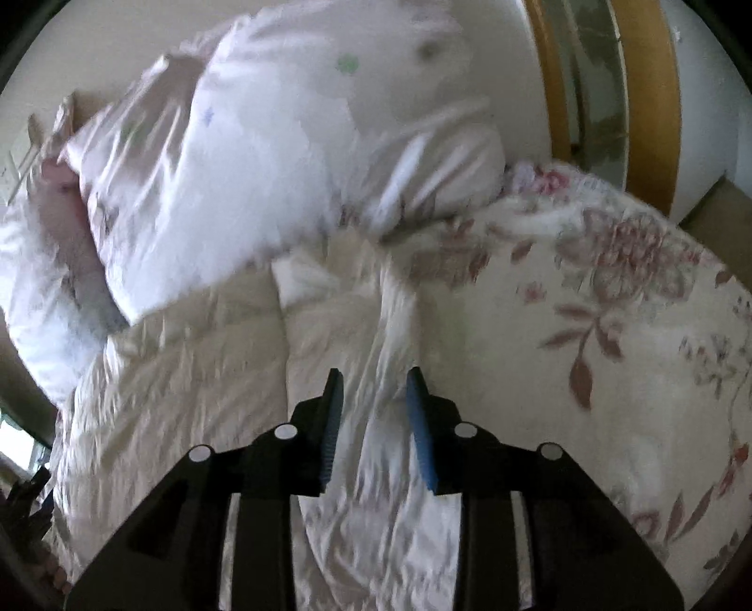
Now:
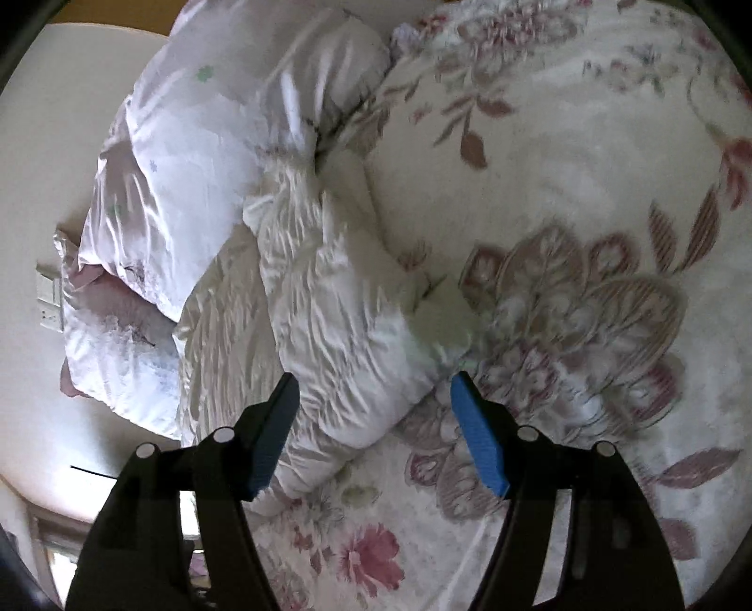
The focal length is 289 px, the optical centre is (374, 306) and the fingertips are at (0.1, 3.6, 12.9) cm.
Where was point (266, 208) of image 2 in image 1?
[322, 292]
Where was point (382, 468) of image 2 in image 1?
out of view
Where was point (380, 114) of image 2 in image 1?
[475, 250]
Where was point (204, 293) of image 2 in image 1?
[176, 325]
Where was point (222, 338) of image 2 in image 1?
[191, 424]
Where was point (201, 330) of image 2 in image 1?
[156, 375]
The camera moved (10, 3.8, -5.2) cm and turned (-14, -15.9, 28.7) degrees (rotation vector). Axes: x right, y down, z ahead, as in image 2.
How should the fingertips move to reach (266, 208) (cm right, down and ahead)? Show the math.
In image 1: (322, 292)
Lens distortion: too large to triangulate
Depth ≈ 22.9 cm
Right of the camera ≈ -9.4 cm
Down from the camera ≈ -8.5 cm
From the fingertips = (right, down, depth) - fingertips = (-9.4, -8.5, 22.9) - (0.1, 3.6, 12.9) = (-9.5, -12.1, 10.0) cm
Would closing now pinch that exact spot? no
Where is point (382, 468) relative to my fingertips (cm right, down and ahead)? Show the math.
In image 1: out of view, so can't triangulate
Depth ≈ 14.4 cm
Right of the camera ≈ 0.5 cm
Down from the camera ≈ 9.1 cm
From the fingertips = (right, down, depth) - fingertips = (0.5, 9.1, 14.4) - (0.1, 3.6, 12.9) = (0.4, 5.5, 1.5) cm
Would closing now pinch that exact spot? no
